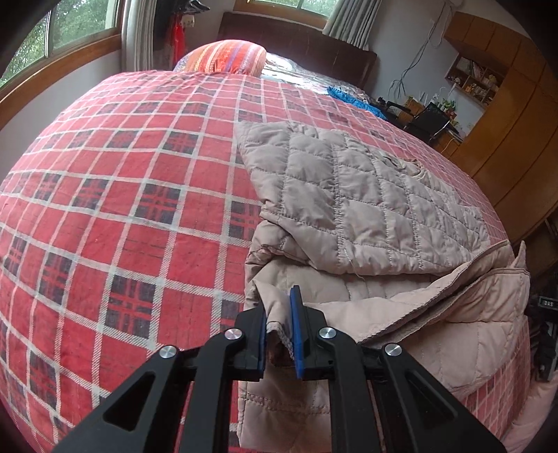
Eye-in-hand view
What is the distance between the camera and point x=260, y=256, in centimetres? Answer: 16.4 centimetres or so.
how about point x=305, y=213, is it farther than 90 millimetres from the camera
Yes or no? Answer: Yes
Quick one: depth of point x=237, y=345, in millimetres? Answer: Its depth is about 74 millimetres.
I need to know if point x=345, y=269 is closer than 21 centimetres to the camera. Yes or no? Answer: Yes
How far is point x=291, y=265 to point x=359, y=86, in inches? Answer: 105.1 inches or so.
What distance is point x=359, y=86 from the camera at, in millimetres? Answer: Maybe 1911 millimetres.
